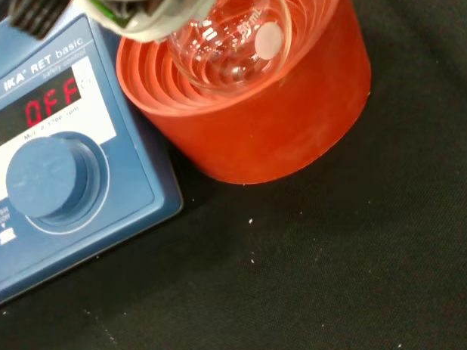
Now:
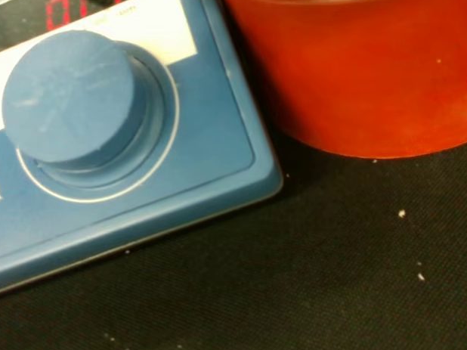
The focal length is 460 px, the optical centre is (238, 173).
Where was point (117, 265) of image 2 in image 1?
[92, 266]
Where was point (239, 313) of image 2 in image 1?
[161, 287]
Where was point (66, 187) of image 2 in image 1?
[50, 226]
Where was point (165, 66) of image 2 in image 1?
[99, 145]
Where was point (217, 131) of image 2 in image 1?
[131, 184]
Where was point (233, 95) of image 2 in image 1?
[138, 161]
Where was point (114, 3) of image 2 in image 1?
[66, 105]
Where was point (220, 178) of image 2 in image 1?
[135, 212]
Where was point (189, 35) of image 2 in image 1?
[111, 125]
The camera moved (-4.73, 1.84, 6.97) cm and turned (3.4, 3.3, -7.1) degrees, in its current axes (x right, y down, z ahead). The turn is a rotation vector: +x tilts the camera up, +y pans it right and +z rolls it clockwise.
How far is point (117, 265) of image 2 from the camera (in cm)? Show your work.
Same point in image 1: (92, 266)
Lens distortion: small
Without the rotation = (92, 266) rotated by (-3.4, -3.3, 7.1) degrees = (48, 276)
Parallax in x = 48 - 117 = -69 px
Pixels from centre = 48 - 238 = -190 px
Depth = (focal length * move right - pixels from centre * move ahead) / parallax = (460 * (-4.73) - (-190) * 6.97) / (-69) = (-2175.8 - (-1324.3)) / (-69) = -851.5 / (-69) = 12.3 cm
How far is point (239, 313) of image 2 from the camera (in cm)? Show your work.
Same point in image 1: (161, 287)
Lens distortion: small
Without the rotation = (161, 287) rotated by (-3.4, -3.3, 7.1) degrees = (116, 306)
Parallax in x = 116 - 239 = -123 px
Pixels from centre = 116 - 238 = -122 px
Depth = (focal length * move right - pixels from centre * move ahead) / parallax = (460 * (-4.73) - (-122) * 6.97) / (-123) = (-2175.8 - (-850.34)) / (-123) = -1325.46 / (-123) = 10.8 cm
